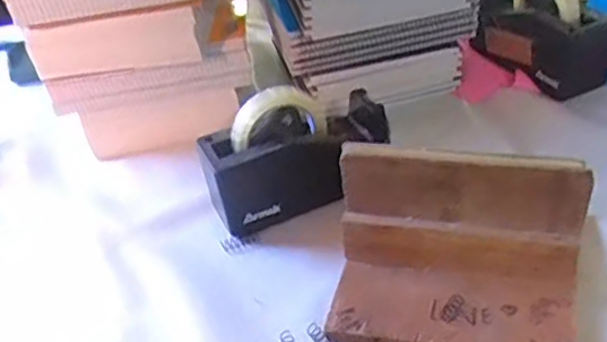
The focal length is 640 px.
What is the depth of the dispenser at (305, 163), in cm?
67.5
